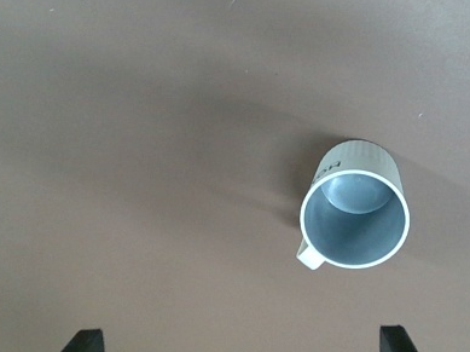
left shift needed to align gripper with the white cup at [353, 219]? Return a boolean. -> false
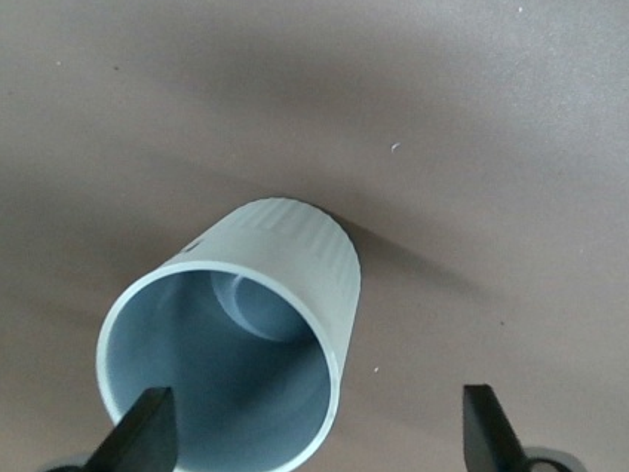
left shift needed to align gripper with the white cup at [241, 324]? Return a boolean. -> true
